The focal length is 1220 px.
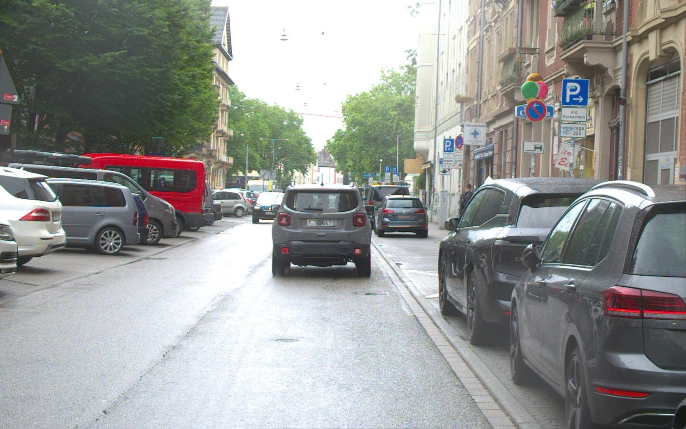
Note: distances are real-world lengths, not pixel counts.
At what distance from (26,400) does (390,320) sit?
6.26 metres

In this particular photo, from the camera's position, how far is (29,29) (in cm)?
3952

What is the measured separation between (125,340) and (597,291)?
21.8 feet

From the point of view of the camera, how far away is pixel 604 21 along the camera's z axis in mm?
26178

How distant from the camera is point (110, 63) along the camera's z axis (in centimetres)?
3980

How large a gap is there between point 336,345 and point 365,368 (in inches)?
61.7

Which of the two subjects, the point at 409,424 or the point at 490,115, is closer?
the point at 409,424

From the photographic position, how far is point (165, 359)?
11.0 metres

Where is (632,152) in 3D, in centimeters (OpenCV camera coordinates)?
(543, -106, 2279)

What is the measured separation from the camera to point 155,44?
41909mm

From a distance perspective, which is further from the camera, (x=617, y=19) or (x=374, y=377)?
(x=617, y=19)

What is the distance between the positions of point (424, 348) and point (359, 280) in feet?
28.5

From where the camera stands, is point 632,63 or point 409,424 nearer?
point 409,424

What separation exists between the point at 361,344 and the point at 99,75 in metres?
29.8

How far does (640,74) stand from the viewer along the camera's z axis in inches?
901

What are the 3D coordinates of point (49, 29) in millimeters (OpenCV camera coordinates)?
(-9575, -5887, 40245)

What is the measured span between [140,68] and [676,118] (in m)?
23.5

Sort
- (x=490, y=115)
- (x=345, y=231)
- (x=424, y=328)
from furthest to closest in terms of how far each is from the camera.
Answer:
1. (x=490, y=115)
2. (x=345, y=231)
3. (x=424, y=328)

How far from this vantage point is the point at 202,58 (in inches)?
1959

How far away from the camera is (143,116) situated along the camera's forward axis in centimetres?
4749

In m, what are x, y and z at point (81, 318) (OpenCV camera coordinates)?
(-3.05, 1.27, 14.43)

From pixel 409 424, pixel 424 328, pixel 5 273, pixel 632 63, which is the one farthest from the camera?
pixel 632 63

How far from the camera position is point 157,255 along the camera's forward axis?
28.1 m
